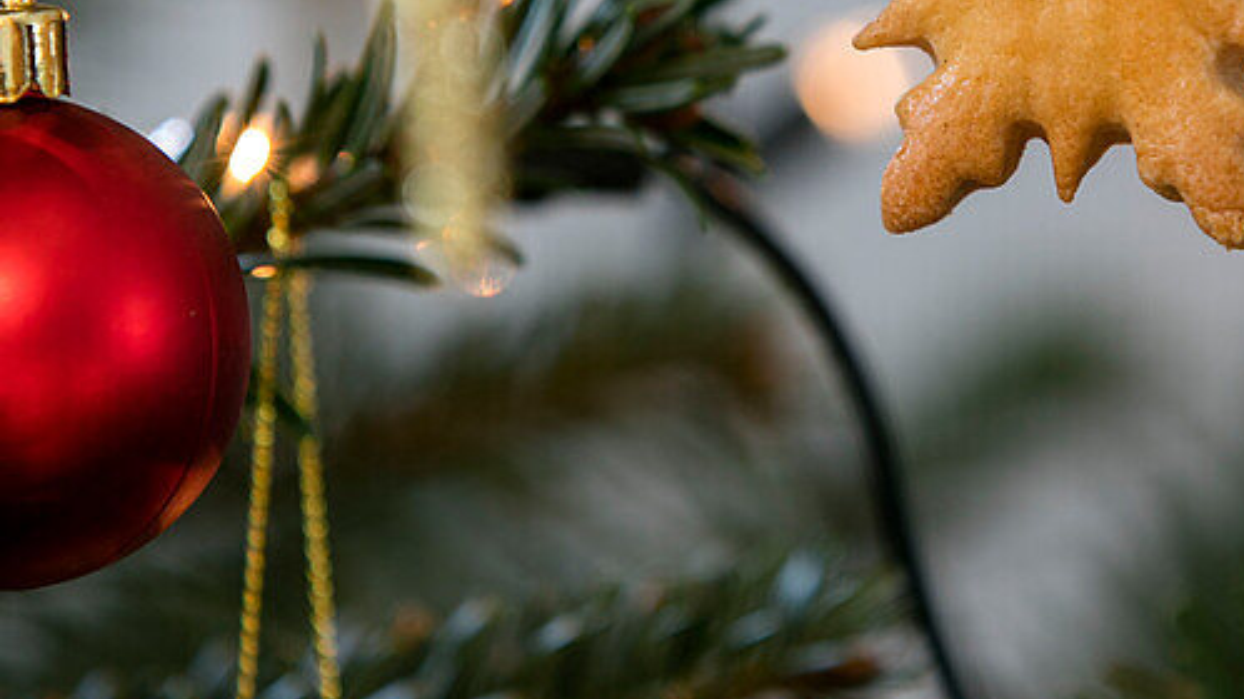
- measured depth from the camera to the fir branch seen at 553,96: 30.6 cm
